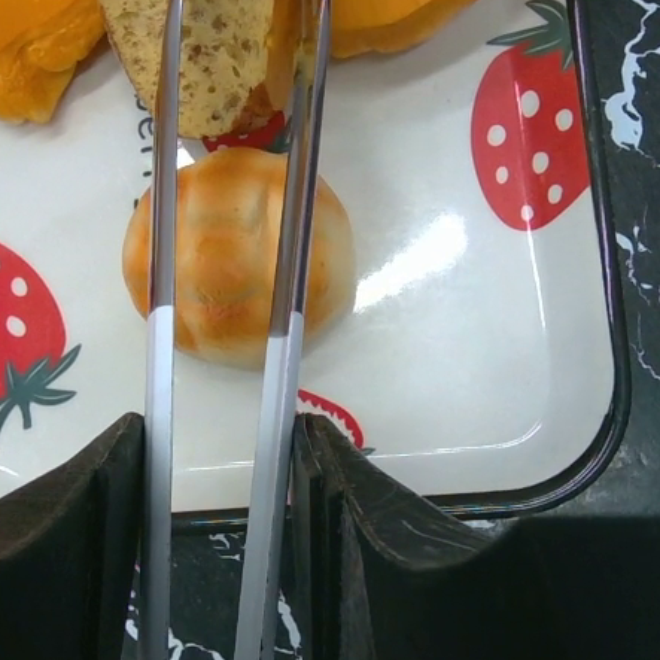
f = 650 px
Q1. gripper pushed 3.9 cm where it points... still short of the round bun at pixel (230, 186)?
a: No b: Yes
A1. b: Yes

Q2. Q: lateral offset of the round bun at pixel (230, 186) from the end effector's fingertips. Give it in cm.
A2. 0.2 cm right

